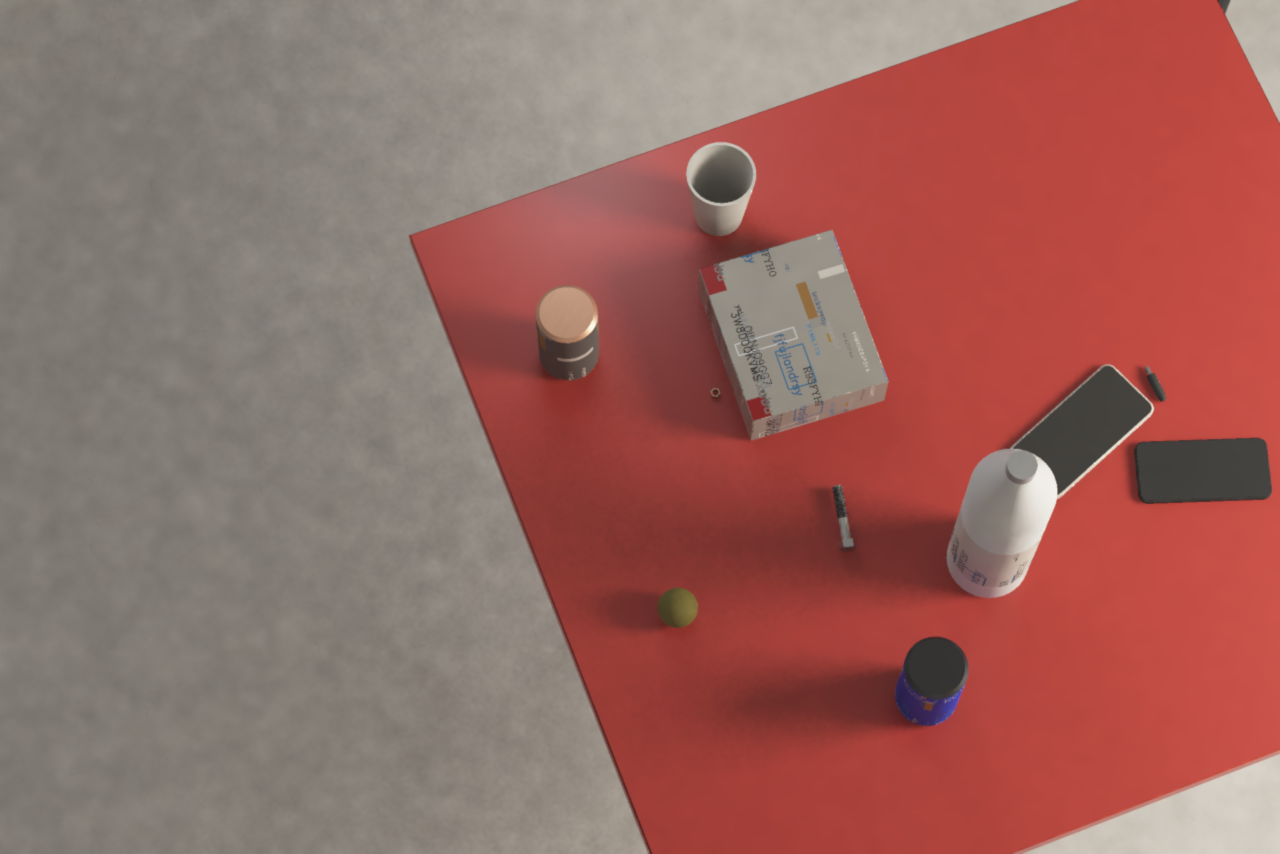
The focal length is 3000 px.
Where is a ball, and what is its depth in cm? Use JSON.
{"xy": [677, 607], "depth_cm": 316.0}
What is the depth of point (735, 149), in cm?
326.8
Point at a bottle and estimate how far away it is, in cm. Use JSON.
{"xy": [1001, 522], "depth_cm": 298.3}
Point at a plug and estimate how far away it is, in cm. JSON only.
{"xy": [1155, 384], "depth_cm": 327.9}
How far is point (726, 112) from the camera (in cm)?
438.6
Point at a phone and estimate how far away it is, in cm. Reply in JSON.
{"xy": [1086, 426], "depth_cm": 326.4}
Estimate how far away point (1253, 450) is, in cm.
325.5
